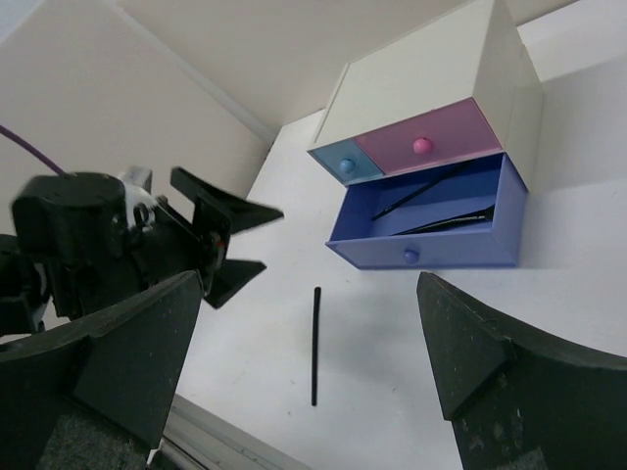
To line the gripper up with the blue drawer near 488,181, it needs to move 0.21m to the right.
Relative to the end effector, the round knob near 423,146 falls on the right.
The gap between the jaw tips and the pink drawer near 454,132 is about 0.31m.
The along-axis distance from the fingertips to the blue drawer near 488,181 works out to 0.28m.
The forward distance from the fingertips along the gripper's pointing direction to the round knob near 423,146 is 0.26m.
